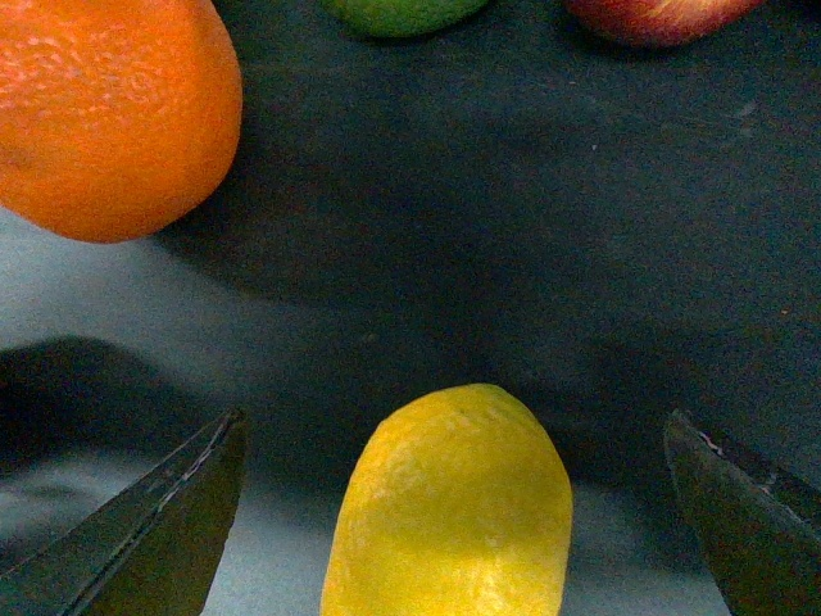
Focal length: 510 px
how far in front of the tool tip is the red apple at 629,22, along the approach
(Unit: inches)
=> Approx. 3.5 inches.
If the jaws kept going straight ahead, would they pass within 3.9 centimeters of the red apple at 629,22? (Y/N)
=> N.
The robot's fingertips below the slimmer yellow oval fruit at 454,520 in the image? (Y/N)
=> N.
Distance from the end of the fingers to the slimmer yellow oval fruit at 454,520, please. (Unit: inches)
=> The fingertips are 0.7 inches from the slimmer yellow oval fruit at 454,520.
